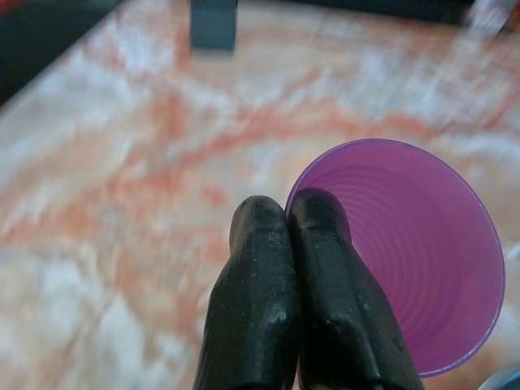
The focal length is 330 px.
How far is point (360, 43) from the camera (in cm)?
57.1
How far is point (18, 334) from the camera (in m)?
0.208
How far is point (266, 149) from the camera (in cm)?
35.0
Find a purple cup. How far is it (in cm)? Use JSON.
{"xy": [423, 231], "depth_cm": 12.9}
